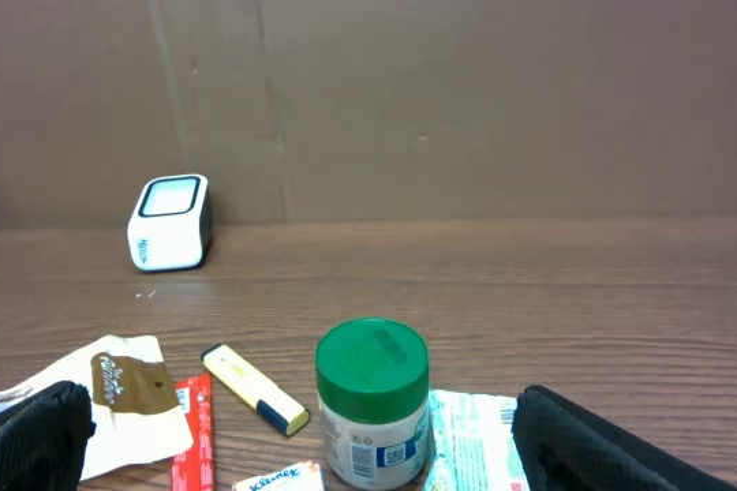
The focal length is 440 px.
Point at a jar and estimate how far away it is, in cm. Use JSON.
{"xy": [370, 355], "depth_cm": 25.1}
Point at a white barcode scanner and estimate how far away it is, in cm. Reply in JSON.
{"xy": [169, 222], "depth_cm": 53.2}
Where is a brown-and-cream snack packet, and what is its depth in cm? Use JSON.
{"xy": [119, 367], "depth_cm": 35.3}
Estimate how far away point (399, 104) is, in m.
0.556
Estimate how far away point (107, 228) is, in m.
0.712
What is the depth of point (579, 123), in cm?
52.5
